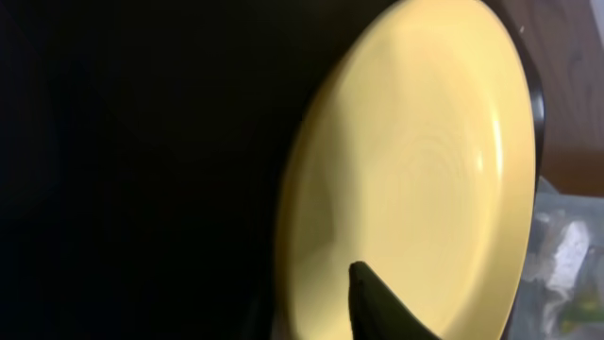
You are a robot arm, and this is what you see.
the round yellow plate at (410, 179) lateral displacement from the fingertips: 51 mm right.
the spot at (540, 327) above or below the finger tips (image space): Below.
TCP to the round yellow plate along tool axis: 58 mm.
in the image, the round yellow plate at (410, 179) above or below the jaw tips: Above.
